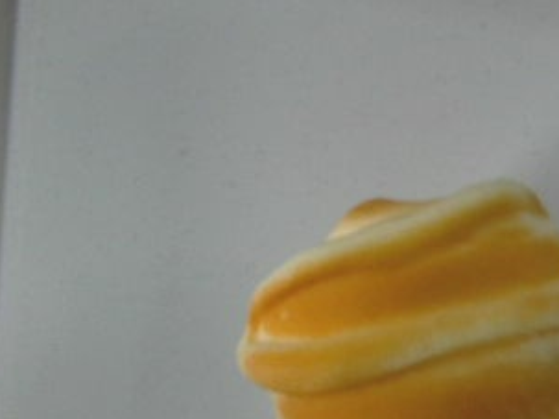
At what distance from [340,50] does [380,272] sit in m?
0.079

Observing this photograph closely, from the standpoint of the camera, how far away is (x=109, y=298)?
0.229m

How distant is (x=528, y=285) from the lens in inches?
5.57

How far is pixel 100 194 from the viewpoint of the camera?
0.224 meters

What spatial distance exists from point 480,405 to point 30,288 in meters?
0.136

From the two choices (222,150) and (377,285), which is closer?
(377,285)

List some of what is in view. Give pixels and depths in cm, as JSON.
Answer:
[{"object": "bread", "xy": [430, 368], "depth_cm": 14.0}]

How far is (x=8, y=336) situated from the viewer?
0.235 metres

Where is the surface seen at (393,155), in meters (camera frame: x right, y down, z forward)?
(0.028, -0.013, 0.211)

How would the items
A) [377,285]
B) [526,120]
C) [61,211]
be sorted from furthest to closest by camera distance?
[61,211] > [526,120] > [377,285]

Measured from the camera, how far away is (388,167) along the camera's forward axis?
211 mm

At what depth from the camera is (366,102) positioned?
0.688 ft

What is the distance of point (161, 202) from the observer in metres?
0.222

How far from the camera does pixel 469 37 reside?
20.3 centimetres

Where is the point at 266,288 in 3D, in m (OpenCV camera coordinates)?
(-0.002, 0.014, 0.156)

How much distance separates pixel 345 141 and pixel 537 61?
0.050 m

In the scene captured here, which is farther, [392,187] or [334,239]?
[392,187]

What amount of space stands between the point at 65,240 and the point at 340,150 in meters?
0.074
